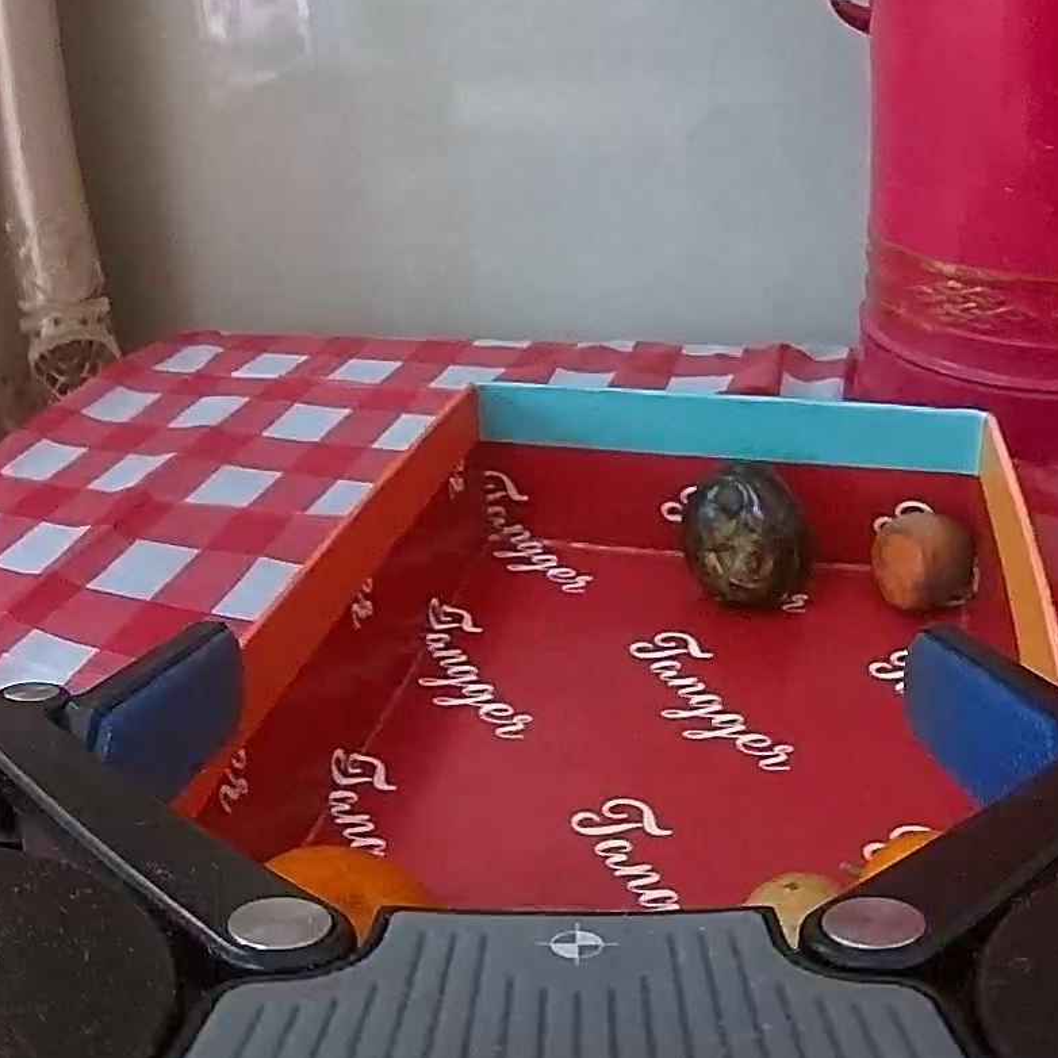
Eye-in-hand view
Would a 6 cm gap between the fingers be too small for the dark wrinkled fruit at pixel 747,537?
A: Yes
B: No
B
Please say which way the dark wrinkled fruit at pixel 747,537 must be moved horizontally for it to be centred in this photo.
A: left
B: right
A
